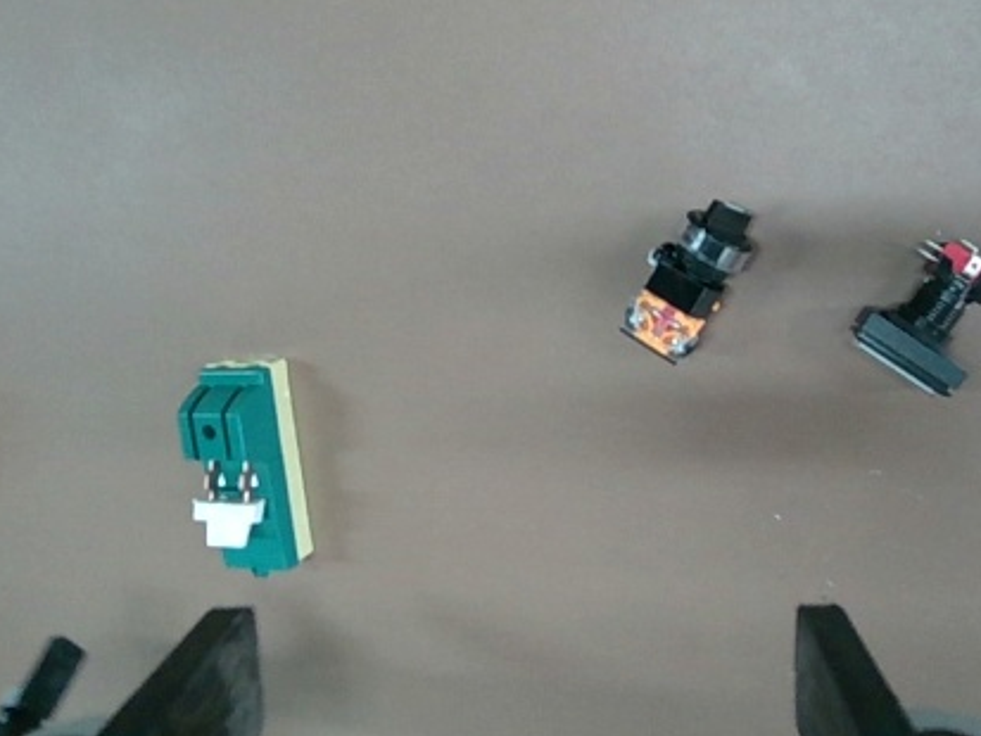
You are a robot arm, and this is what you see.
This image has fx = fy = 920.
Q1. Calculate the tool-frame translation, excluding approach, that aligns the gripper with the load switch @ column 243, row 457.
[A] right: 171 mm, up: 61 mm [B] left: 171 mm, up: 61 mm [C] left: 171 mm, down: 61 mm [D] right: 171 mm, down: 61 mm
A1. [C] left: 171 mm, down: 61 mm

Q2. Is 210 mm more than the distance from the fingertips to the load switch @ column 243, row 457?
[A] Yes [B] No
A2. [B] No

